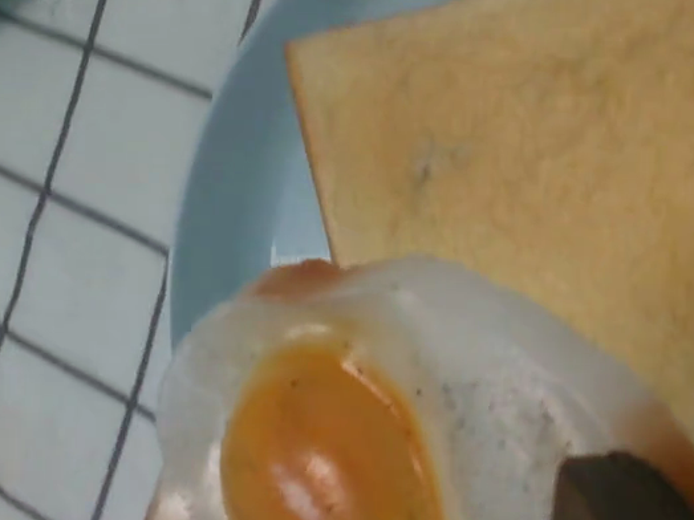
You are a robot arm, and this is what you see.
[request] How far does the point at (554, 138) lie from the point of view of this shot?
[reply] around 209 mm
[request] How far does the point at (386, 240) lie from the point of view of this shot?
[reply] around 228 mm
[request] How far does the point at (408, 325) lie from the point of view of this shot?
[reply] around 136 mm
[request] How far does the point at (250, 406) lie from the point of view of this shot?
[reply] around 146 mm
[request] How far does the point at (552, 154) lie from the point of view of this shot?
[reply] around 209 mm
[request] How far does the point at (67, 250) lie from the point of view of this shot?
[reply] around 322 mm
